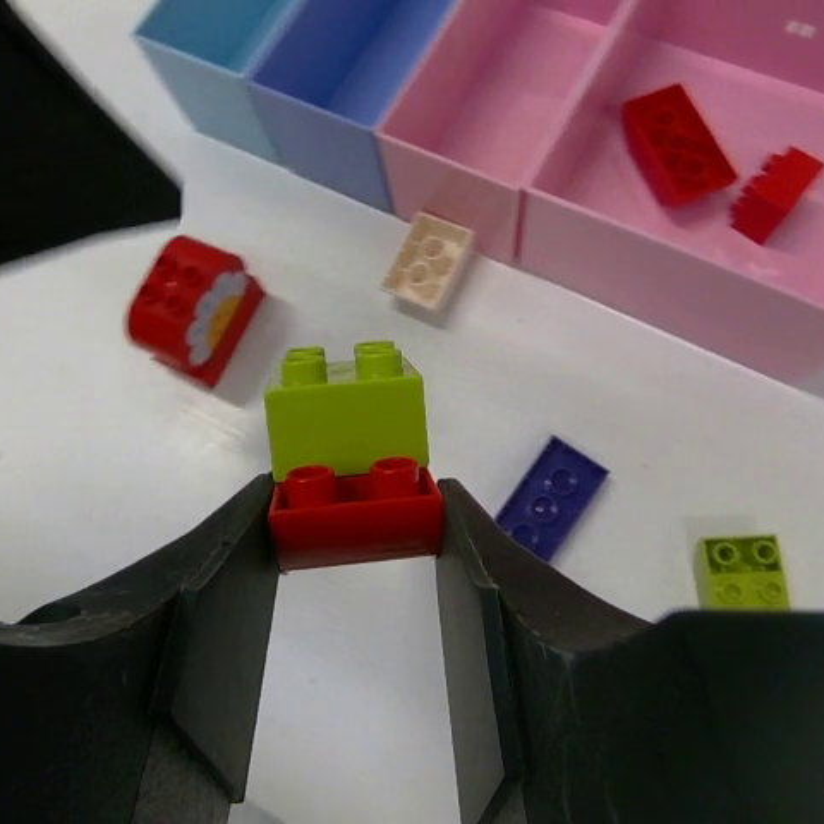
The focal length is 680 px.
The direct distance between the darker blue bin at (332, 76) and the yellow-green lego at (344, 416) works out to 12.6 in.
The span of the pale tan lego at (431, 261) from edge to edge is 1.4 in.
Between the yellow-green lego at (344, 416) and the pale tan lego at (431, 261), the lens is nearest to the yellow-green lego.
